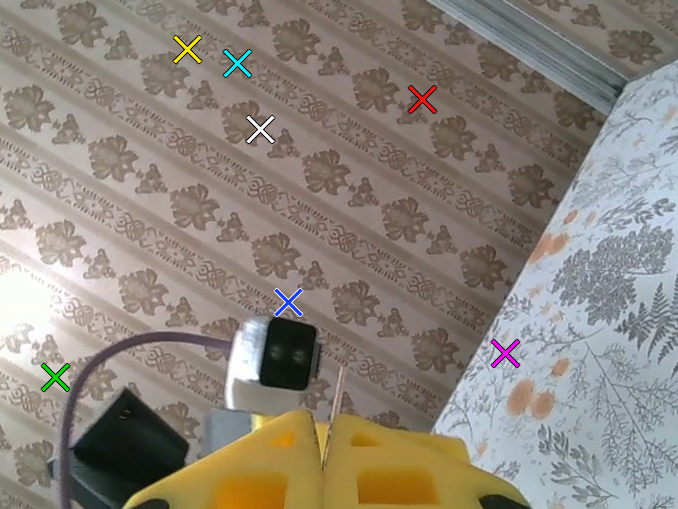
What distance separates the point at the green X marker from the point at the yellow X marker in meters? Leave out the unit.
0.508

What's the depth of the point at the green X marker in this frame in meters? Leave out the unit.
0.691

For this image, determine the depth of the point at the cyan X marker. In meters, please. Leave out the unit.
0.715

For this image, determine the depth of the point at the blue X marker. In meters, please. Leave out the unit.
0.723

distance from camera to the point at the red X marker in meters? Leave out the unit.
0.741

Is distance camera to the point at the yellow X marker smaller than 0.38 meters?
nope

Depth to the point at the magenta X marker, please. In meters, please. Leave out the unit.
0.586

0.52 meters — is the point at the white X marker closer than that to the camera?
nope

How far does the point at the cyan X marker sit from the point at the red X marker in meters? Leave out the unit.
0.277

